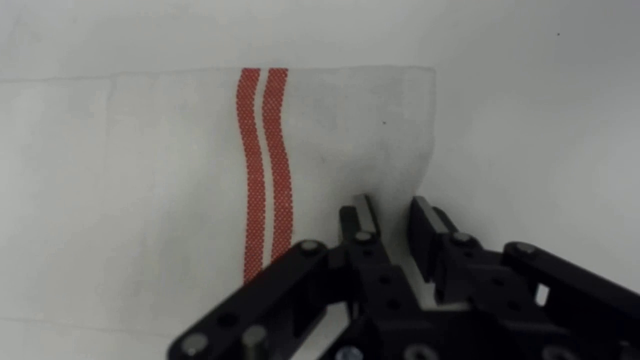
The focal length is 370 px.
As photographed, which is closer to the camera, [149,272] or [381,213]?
[381,213]

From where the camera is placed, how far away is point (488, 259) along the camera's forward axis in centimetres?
11.8

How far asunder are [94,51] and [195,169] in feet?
0.331

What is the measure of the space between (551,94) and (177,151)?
0.189m

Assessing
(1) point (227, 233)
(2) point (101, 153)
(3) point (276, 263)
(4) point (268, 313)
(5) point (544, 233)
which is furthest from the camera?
(2) point (101, 153)

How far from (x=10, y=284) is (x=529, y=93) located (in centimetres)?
31.8

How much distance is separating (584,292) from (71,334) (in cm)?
26.4

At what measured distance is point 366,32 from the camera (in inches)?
7.25

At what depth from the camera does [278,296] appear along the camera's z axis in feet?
0.317

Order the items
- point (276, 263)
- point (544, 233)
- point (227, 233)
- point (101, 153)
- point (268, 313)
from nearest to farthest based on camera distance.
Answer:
point (268, 313) → point (276, 263) → point (544, 233) → point (227, 233) → point (101, 153)

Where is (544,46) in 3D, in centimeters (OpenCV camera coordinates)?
(10.0, -6.1, 16.6)

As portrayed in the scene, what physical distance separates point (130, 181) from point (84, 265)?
2.38 inches

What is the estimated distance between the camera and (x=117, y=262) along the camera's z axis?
21.5 centimetres

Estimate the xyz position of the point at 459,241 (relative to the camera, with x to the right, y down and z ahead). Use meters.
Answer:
(0.047, 0.021, 0.127)

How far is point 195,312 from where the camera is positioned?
19.8cm

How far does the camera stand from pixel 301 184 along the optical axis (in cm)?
18.0

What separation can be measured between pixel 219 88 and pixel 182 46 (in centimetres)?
3.8

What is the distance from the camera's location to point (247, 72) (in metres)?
0.193

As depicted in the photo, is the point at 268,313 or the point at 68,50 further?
the point at 68,50

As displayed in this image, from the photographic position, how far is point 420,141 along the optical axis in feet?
0.577

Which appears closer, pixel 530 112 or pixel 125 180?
pixel 530 112

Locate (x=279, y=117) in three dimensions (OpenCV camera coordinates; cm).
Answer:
(-2.2, -3.3, 18.7)

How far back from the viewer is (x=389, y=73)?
179 millimetres
